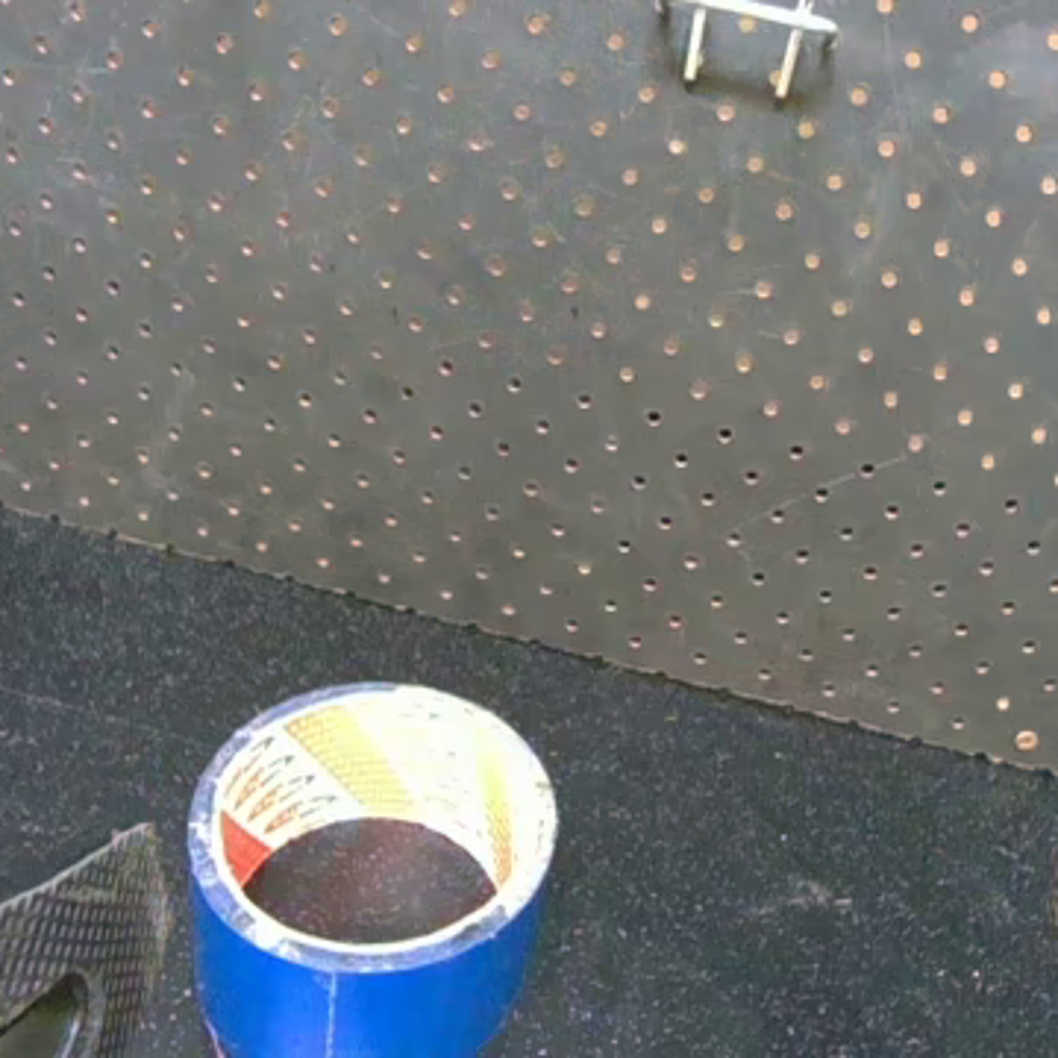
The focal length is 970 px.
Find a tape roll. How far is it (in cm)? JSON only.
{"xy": [354, 985], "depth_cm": 19.6}
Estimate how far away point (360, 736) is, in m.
0.269
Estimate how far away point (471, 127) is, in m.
0.310
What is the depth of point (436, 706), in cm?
26.5
